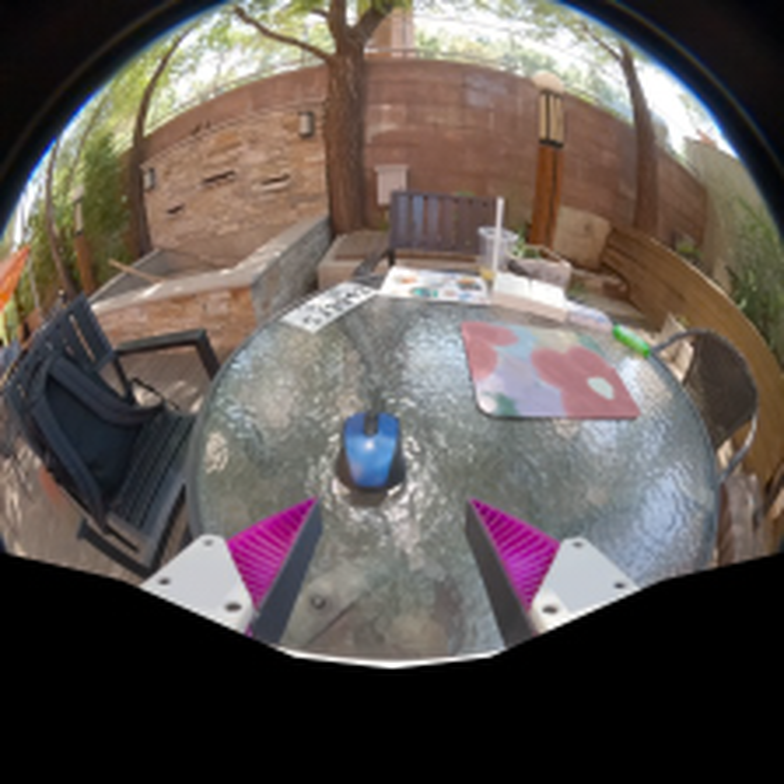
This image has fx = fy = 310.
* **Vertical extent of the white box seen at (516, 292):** 1 in
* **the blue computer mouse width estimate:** 2 in
